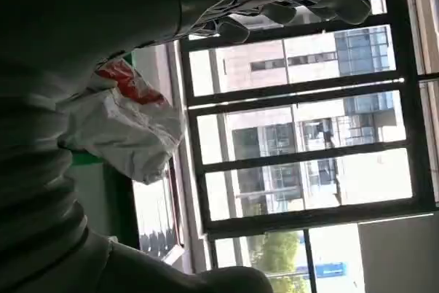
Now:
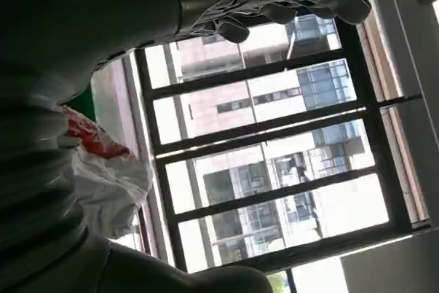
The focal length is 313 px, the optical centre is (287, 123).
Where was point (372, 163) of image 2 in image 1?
[402, 137]
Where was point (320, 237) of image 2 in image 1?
[340, 203]
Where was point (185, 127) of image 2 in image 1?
[218, 82]
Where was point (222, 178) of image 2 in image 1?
[250, 135]
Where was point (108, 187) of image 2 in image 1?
[140, 133]
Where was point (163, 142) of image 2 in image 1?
[196, 94]
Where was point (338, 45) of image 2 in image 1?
[382, 10]
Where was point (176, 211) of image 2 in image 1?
[204, 162]
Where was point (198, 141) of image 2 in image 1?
[230, 96]
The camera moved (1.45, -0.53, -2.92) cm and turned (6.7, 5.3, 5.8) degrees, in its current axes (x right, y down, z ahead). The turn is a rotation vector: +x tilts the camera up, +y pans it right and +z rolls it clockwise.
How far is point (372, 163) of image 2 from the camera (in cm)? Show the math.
In image 1: (402, 137)
Lens distortion: small
Without the rotation = (402, 137) rotated by (-6.7, -5.3, -5.8) degrees = (374, 163)
Shift in x = 374 - 372 = 2 px, too small to triangulate
Depth ≈ 272.8 cm
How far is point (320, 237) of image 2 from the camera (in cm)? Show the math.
In image 1: (340, 203)
Lens distortion: small
Without the rotation = (340, 203) rotated by (-6.7, -5.3, -5.8) degrees = (322, 237)
Shift in x = 322 - 320 = 2 px, too small to triangulate
Depth ≈ 265.1 cm
